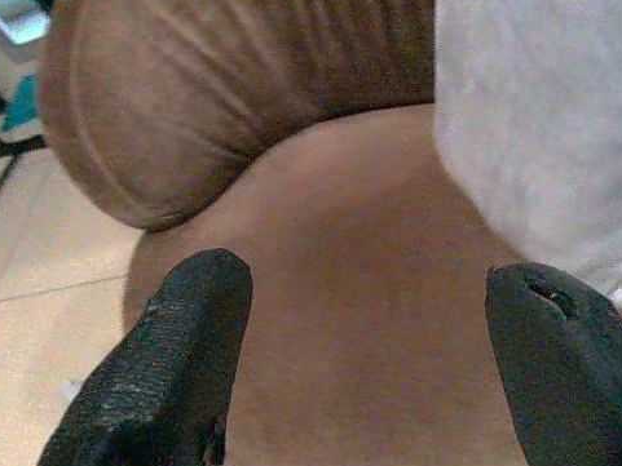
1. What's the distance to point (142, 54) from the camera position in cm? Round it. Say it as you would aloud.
Sixty-four centimetres.
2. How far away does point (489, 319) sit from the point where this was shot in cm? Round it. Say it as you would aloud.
Ten centimetres.
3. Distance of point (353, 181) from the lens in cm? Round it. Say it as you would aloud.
Sixty-five centimetres.
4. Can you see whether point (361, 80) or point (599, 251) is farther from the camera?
Point (361, 80).
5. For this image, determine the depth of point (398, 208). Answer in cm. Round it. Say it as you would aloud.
Fifty-nine centimetres.
